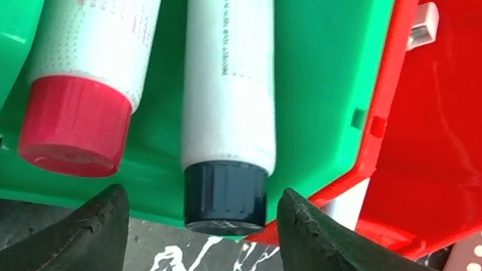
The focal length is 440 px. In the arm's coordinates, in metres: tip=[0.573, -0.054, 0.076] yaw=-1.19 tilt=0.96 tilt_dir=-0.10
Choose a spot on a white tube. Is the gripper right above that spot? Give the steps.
White tube: pixel (229, 120)
Where the gripper would land: (200, 197)
Offset right in the image ≈ 0.003 m
Offset up in the image ≈ 0.027 m
Image right, in the arm's axes = (cos(yaw), sin(yaw)) = (cos(-1.19), sin(-1.19)) = (0.372, -0.928)
Image up, in the arm's axes = (-sin(yaw), cos(yaw)) = (0.928, 0.372)
Move = offset right × image right + offset up × image up = 0.003 × (0.372, -0.928) + 0.027 × (0.928, 0.372) = (0.026, 0.007) m
New position = tip + move = (0.573, -0.054) + (0.026, 0.007) = (0.599, -0.047) m
Distance to move = √(0.026² + 0.007²) = 0.027 m
Lined up (within 0.02 m)? 0.027 ≥ 0.02, so no
